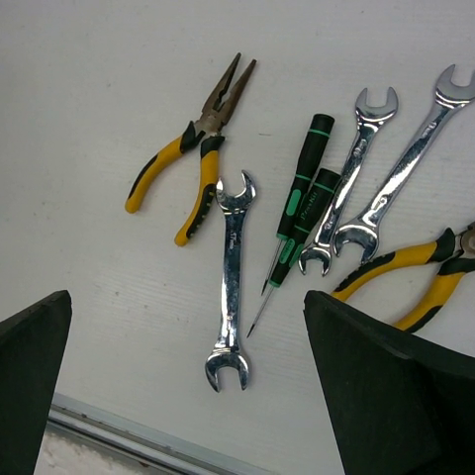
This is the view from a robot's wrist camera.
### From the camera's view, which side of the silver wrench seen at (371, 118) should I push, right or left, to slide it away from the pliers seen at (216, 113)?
Left.

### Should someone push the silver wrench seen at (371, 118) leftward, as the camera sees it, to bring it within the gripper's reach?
Yes.

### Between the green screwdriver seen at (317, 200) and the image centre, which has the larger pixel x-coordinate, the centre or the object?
The object.

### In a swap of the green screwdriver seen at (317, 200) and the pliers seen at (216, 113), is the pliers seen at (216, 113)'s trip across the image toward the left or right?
Right.

